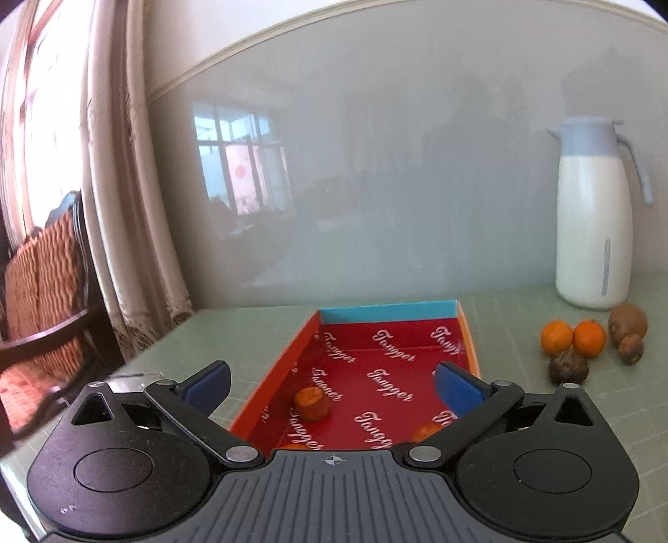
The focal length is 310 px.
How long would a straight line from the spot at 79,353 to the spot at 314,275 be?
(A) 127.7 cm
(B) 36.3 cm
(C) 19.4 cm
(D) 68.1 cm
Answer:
D
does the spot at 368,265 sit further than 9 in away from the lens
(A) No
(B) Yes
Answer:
B
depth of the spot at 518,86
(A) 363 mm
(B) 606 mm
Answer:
A
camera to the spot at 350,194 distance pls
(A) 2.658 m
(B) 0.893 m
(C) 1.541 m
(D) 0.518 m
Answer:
D
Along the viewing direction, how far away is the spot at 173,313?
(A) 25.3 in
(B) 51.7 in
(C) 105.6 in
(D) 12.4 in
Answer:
A
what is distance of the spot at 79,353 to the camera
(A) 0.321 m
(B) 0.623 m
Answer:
B
